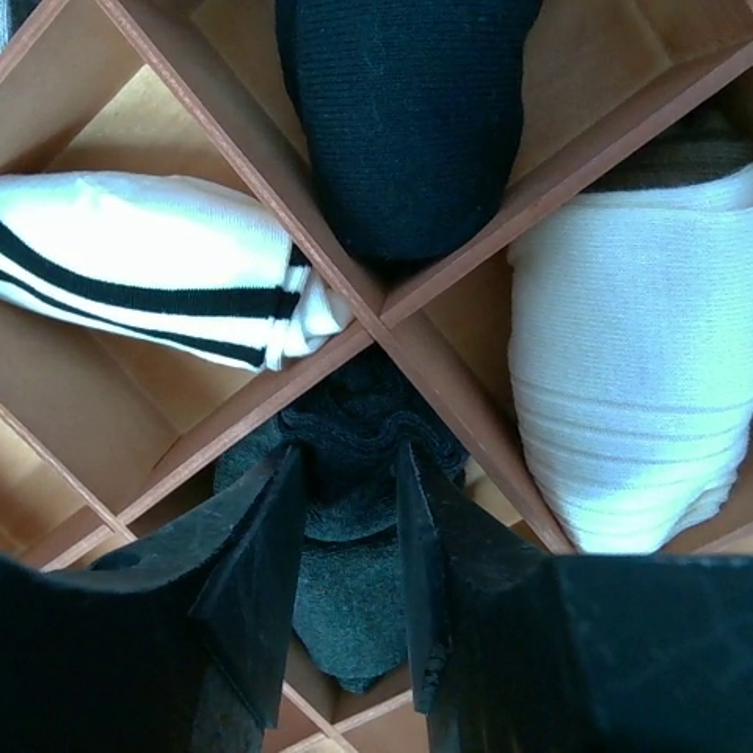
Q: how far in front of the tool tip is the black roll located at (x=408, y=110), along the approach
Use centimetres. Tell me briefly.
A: Around 2.6 cm to go.
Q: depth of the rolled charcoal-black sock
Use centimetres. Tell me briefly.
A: I'd say 15.7 cm.
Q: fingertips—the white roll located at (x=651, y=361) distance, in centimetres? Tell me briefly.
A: It measures 7.0 cm.
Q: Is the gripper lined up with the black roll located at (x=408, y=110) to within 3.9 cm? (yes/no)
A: No.
